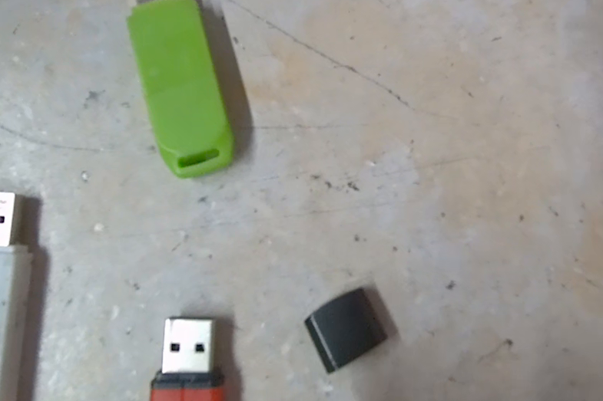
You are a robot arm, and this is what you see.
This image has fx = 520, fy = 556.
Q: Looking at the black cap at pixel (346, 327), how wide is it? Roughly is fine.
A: Just about 2 cm.
